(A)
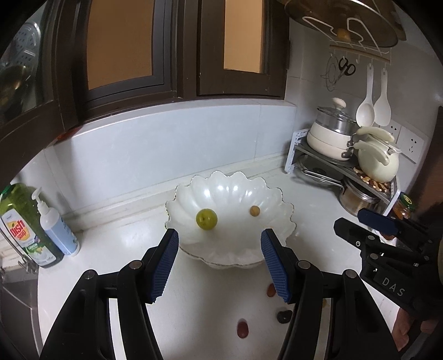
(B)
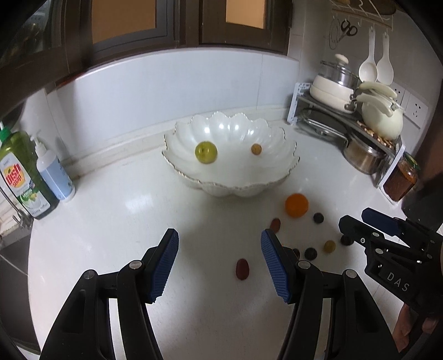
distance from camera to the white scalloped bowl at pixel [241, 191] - 26.3cm
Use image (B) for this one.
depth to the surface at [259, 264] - 23.6cm
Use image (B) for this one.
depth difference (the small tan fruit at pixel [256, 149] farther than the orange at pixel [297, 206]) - 11.5cm
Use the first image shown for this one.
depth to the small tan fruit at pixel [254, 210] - 41.6cm
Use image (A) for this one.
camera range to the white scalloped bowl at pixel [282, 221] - 36.7cm
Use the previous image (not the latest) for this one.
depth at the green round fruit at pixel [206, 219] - 36.4cm
